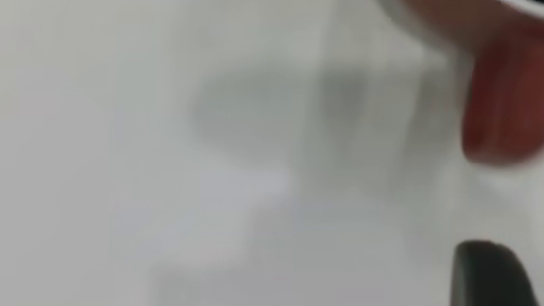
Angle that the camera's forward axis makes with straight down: 7 deg
